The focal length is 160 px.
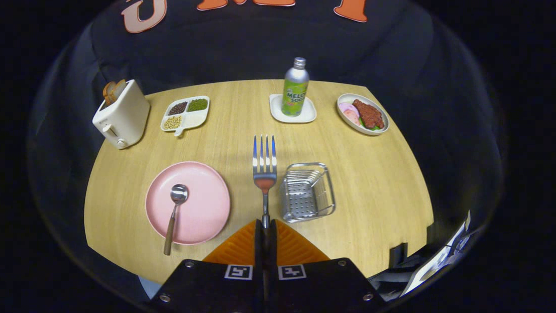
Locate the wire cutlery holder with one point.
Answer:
(306, 192)

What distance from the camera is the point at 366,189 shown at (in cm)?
34.7

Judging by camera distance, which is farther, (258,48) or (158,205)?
(258,48)

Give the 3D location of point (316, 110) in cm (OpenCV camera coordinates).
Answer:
(12.3, -16.5, 48.8)

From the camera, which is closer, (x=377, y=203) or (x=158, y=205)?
(x=158, y=205)

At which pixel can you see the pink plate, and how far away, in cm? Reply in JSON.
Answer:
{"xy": [201, 208], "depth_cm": 29.8}

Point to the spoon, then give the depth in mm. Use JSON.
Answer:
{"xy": [175, 208], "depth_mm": 280}

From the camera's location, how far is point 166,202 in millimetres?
292

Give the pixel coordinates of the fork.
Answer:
[265,168]

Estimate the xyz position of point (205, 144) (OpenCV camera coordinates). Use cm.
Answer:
(-18.8, -3.6, 39.6)

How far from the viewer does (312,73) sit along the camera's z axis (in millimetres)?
652

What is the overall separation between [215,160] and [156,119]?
0.32 metres

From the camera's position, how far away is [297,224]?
0.30m

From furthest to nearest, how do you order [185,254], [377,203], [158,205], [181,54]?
[181,54]
[377,203]
[158,205]
[185,254]

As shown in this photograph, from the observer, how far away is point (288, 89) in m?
0.38

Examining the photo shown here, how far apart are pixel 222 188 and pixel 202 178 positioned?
0.06 m

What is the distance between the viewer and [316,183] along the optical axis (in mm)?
315

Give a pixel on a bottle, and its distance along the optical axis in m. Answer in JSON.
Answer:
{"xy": [295, 88], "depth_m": 0.364}

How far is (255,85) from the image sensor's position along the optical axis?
56.2 cm

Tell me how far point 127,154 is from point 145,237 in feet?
1.00

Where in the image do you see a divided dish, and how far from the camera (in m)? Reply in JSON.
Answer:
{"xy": [186, 113], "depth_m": 0.438}

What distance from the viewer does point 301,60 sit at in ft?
1.03

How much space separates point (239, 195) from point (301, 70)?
35.1cm
